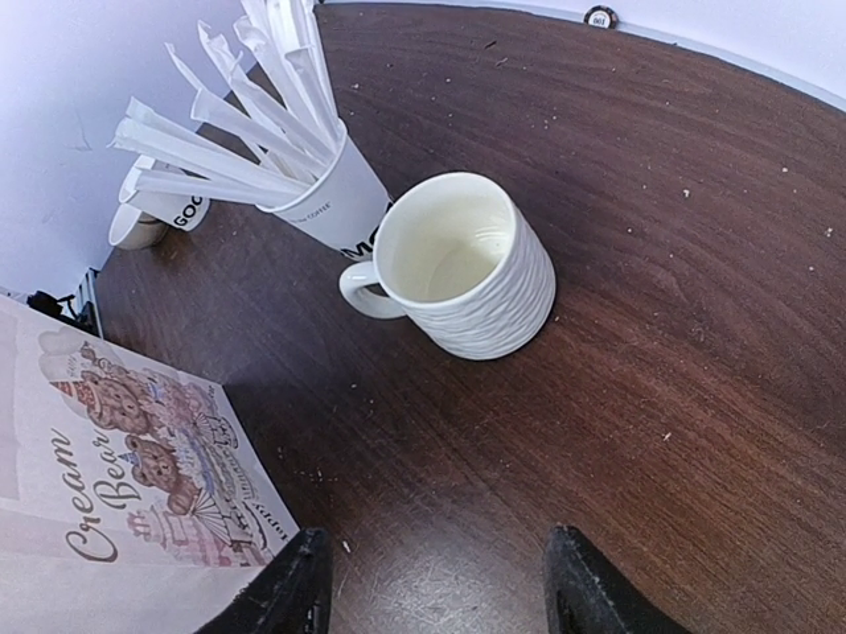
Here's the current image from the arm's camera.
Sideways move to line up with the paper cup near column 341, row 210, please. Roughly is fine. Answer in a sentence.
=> The left-right offset of the paper cup near column 341, row 210 with respect to the end effector is 66 mm left.
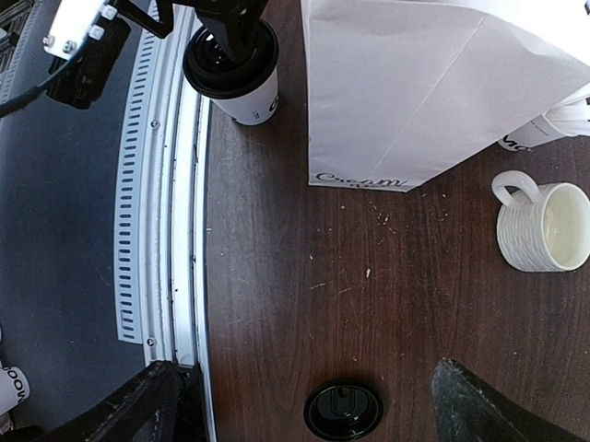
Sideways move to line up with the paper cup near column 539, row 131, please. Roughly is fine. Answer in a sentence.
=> The left-right offset of the paper cup near column 539, row 131 with respect to the end effector is 242 mm right.
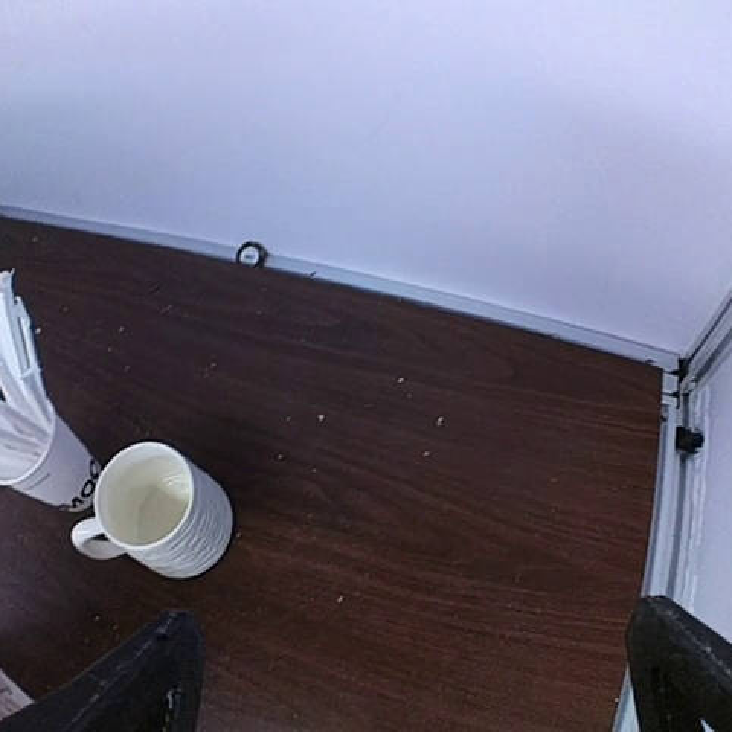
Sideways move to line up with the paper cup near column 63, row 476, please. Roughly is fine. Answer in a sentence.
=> The left-right offset of the paper cup near column 63, row 476 with respect to the end effector is 305 mm left.
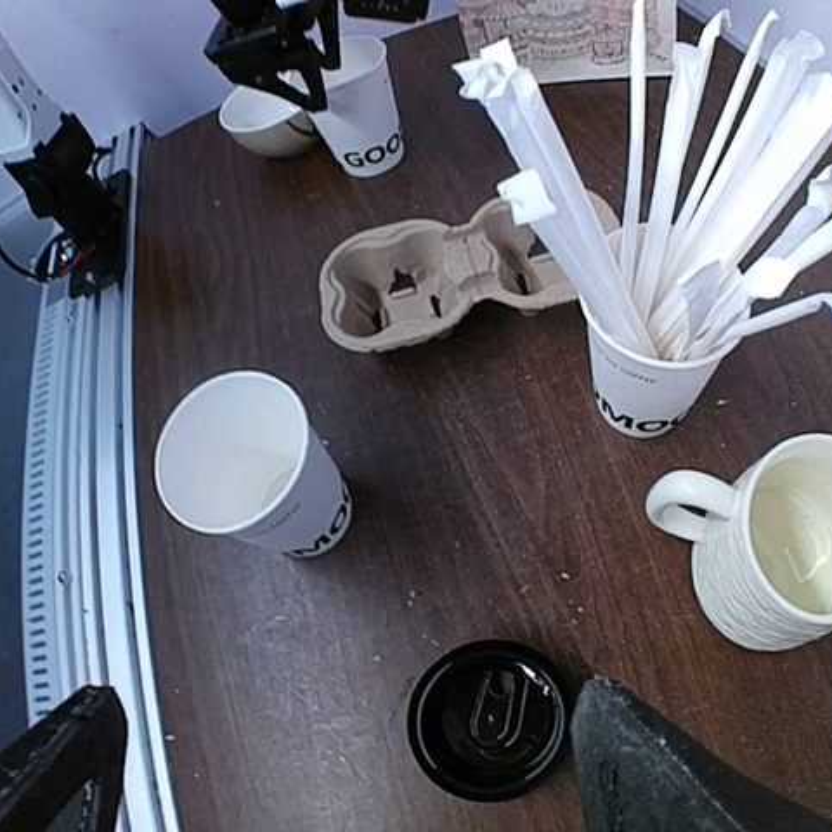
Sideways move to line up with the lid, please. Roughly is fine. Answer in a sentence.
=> The left-right offset of the lid with respect to the end effector is 78 mm right.
